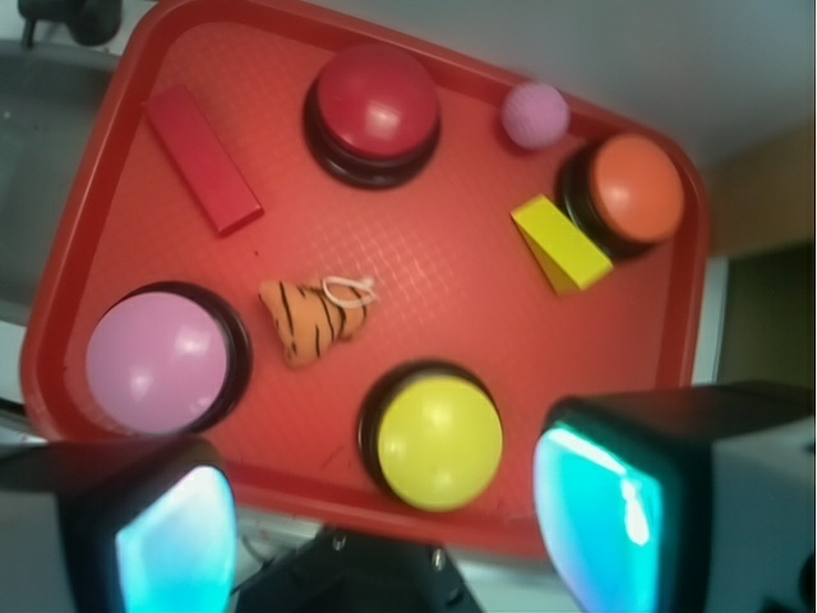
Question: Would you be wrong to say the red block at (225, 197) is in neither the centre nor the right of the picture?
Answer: no

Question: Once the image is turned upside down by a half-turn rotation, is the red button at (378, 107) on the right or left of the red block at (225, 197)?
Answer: left

